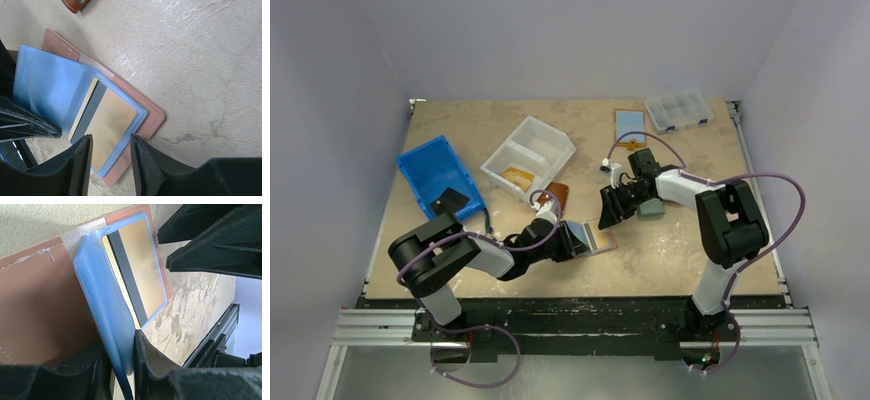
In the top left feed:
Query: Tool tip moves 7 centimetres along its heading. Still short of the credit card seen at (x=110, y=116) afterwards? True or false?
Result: False
